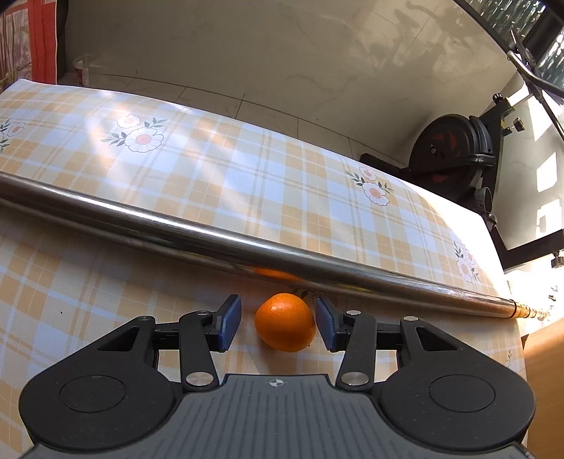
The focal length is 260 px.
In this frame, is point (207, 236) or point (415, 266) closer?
point (207, 236)

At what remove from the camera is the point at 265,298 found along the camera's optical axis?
18.6 centimetres

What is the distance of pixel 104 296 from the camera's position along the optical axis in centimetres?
14.5

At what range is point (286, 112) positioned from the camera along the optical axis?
1.222 meters

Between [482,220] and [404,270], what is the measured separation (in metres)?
0.345

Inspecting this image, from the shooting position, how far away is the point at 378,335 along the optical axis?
9.1 cm

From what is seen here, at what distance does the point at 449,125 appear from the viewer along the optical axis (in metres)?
0.939

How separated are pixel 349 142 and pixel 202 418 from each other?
1.453m

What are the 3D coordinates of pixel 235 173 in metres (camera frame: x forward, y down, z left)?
(0.242, -0.062, 0.039)

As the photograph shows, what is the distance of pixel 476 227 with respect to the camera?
39.1 centimetres

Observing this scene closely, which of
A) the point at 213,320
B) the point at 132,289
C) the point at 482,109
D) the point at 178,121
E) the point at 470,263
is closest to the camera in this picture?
the point at 213,320

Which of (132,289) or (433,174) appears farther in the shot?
(433,174)

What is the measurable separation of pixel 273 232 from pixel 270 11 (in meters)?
1.102

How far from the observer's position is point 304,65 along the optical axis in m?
1.010

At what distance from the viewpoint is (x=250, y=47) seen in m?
0.941

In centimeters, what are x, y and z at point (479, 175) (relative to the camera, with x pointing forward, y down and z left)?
(78.8, -24.9, -79.4)

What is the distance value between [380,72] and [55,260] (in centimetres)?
132.9

